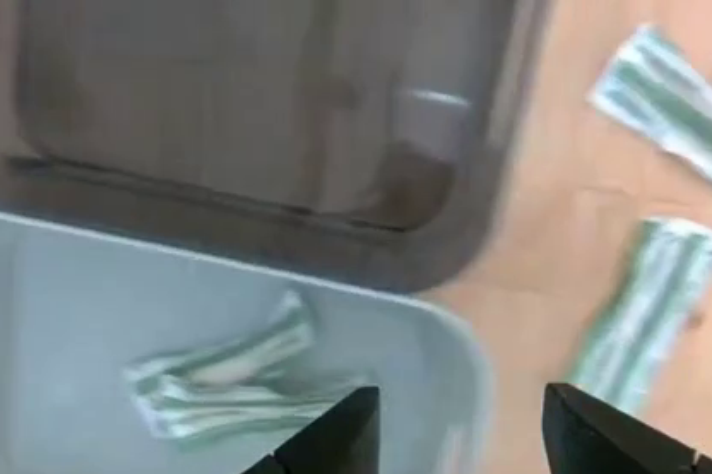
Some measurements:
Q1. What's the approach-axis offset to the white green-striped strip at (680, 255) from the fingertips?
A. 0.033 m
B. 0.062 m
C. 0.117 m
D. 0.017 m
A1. C

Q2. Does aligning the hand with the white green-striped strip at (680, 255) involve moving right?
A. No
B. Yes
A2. B

